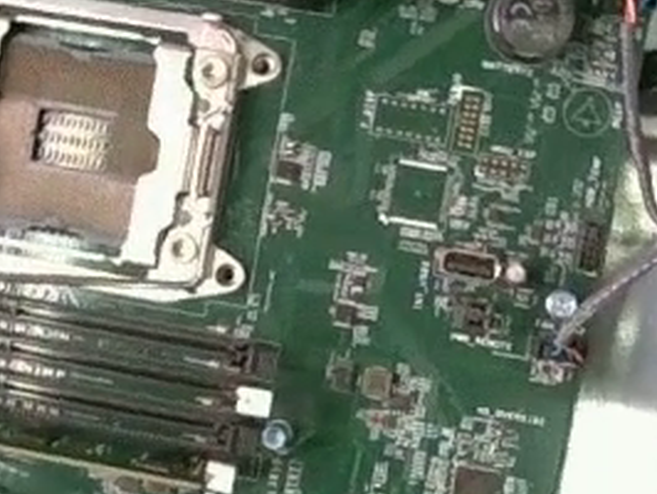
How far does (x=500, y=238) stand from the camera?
258 millimetres

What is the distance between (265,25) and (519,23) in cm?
6.6

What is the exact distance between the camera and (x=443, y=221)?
25.8cm

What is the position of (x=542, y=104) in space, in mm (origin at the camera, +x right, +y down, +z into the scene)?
(55, -37, 258)

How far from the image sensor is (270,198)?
0.259m

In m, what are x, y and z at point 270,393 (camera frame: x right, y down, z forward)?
(-0.015, 0.037, 0.239)

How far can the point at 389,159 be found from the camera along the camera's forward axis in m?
0.258

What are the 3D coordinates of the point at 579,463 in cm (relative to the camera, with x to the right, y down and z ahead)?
(6.8, 5.9, 26.4)

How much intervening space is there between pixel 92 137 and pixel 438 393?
0.374ft

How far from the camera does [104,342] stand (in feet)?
0.843

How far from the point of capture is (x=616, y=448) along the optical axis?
26.3 centimetres

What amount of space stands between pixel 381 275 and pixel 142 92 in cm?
7.9

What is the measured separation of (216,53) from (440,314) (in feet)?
0.295

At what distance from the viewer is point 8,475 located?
26.0 centimetres

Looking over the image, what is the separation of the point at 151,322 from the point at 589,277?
11.5cm

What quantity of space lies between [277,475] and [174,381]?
0.038m

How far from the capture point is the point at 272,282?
258mm

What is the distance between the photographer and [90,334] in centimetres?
25.7
